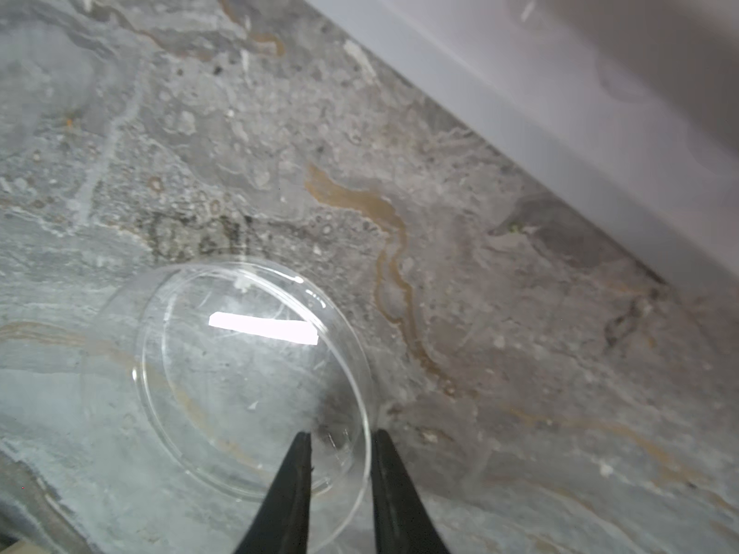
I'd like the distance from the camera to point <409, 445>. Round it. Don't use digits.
Ten centimetres.

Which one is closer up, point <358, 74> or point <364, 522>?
Point <358, 74>.

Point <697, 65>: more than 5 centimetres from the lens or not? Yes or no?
Yes.

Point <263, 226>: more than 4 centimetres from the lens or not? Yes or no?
Yes.

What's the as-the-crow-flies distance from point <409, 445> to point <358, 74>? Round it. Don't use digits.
Ten centimetres.

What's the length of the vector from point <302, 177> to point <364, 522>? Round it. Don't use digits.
Eleven centimetres.

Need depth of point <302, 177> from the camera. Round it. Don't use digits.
Nine centimetres.

